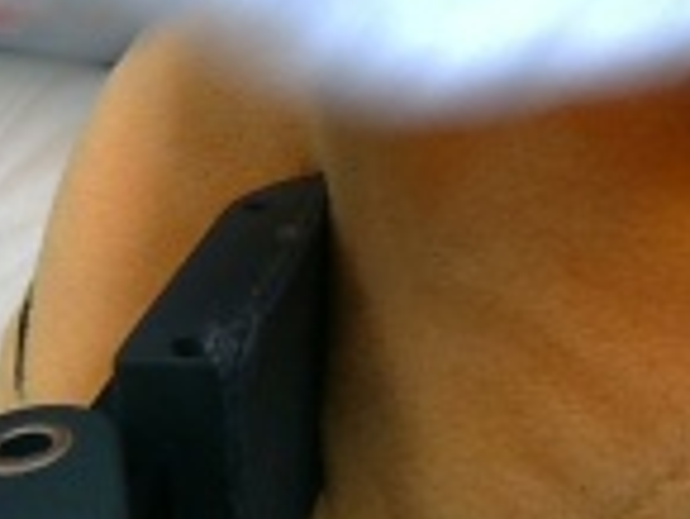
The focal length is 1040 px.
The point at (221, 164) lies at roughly 98 mm from the camera.
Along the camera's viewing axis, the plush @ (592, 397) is 75 mm out.
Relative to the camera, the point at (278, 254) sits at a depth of 82 mm.
